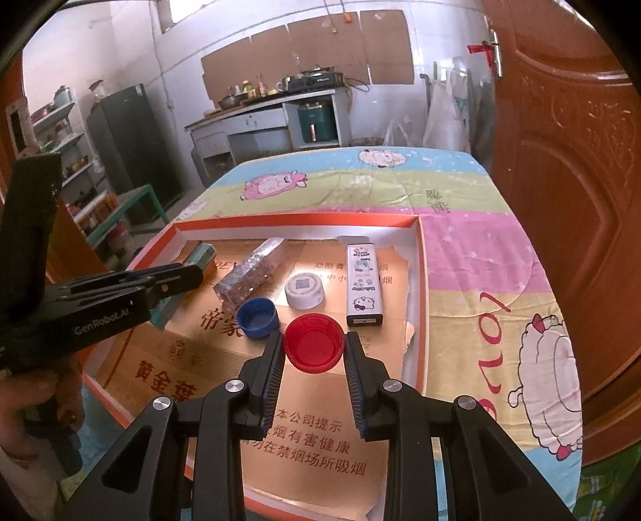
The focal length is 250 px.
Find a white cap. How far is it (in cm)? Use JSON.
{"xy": [305, 295], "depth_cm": 18.1}
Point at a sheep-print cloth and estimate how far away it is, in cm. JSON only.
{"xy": [481, 257], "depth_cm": 19.6}
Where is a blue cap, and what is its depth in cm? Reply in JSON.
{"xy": [257, 319], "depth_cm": 18.0}
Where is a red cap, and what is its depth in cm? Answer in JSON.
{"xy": [315, 349], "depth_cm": 11.6}
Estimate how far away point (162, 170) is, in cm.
216.1
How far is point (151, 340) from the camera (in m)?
0.189
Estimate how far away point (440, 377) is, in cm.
13.3
